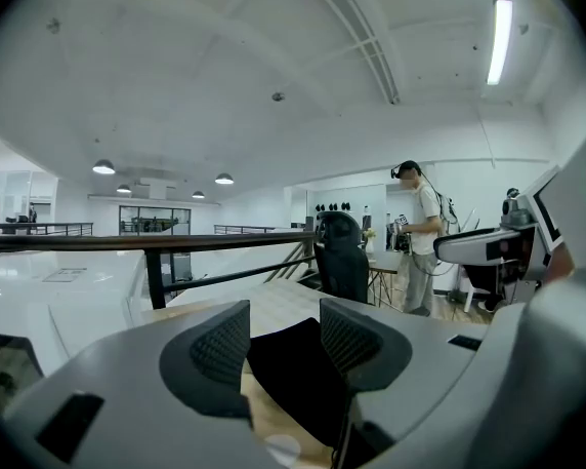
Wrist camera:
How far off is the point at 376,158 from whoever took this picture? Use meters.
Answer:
2.448 meters.
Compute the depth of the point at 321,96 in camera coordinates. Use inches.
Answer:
Maybe 89.2 inches.
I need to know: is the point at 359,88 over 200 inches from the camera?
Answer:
No
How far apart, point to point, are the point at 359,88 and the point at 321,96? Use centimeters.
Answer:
roughly 71.2 centimeters
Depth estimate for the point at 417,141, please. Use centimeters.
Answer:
Maybe 195.6 centimeters.
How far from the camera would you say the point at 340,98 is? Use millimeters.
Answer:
Depth: 2284 millimeters.
